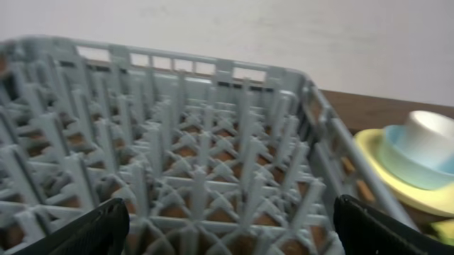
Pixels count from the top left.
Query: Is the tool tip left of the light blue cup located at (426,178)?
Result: yes
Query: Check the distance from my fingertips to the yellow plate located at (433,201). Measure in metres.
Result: 0.375 meters
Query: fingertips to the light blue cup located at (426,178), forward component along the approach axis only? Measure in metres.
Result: 0.188 meters
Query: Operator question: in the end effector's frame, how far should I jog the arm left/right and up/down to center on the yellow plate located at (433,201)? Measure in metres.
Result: right 0.289 meters / down 0.164 meters
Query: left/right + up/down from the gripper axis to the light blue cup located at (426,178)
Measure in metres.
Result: right 0.280 meters / down 0.134 meters
